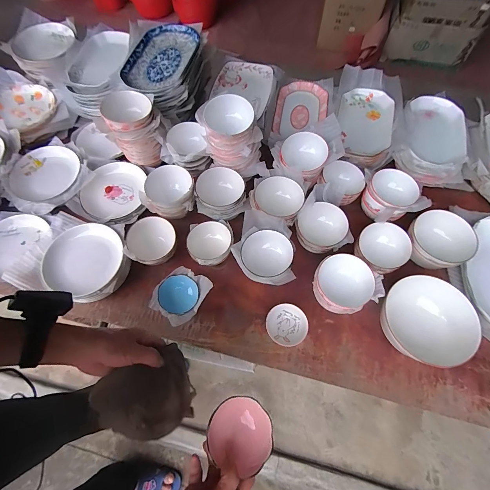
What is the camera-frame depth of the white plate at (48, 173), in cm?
84.4
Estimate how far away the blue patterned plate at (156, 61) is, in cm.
88.9
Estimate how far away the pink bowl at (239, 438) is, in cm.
40.6
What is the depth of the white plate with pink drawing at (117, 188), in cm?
83.3
